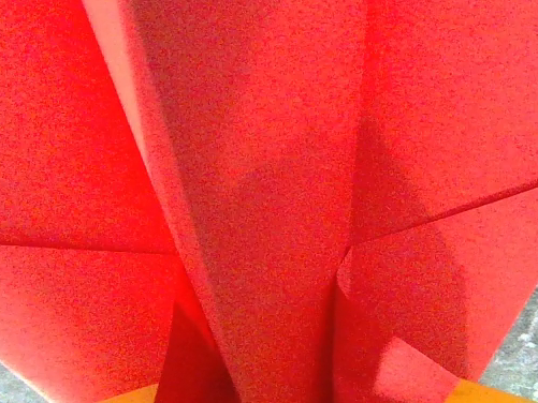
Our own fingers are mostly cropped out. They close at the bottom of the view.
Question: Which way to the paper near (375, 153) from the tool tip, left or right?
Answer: My answer: right.

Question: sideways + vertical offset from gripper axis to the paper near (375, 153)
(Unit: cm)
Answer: Move the gripper 1.3cm right and 5.0cm up.

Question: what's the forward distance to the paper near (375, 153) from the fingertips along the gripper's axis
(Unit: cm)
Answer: 1.4cm ahead.

